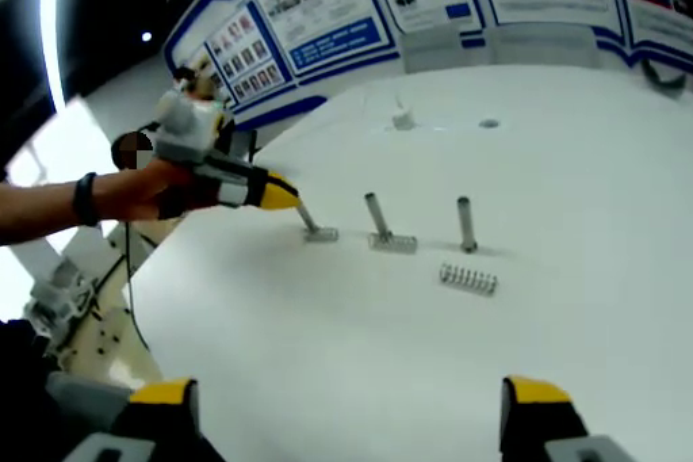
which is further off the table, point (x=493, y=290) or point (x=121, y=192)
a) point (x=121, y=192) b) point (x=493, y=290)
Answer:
a
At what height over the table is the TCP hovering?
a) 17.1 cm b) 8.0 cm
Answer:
b
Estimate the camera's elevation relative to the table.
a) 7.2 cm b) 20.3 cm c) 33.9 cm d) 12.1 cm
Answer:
b
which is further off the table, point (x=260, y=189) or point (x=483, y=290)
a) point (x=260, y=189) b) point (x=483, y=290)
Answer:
a
